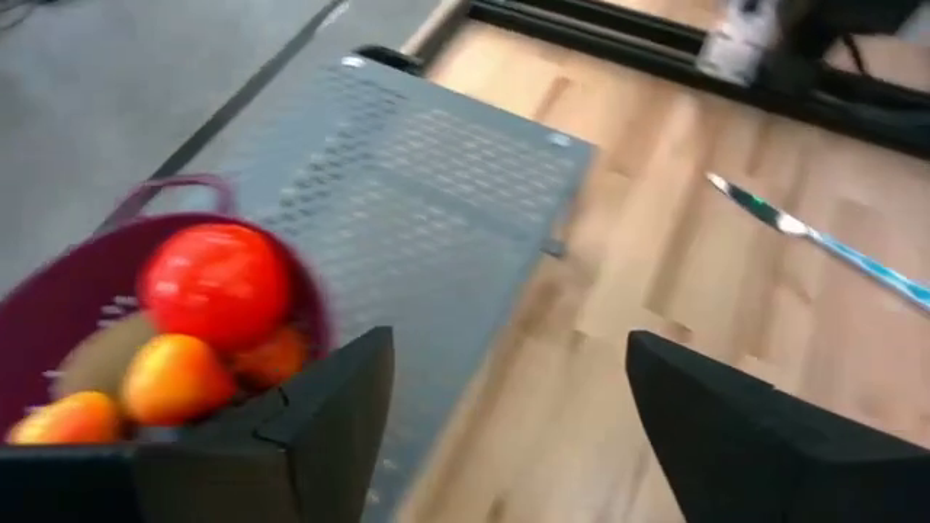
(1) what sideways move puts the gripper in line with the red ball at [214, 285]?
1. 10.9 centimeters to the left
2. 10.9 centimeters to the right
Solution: 1
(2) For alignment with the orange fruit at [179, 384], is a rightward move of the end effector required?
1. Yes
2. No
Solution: 2
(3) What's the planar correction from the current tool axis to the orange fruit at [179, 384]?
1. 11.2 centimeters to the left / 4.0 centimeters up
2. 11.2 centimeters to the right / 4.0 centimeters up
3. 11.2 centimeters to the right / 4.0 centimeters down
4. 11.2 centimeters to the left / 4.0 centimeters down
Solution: 4
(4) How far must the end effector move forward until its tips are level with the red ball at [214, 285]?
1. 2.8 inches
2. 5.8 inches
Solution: 1
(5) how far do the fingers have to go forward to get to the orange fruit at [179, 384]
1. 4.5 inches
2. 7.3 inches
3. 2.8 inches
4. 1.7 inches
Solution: 4
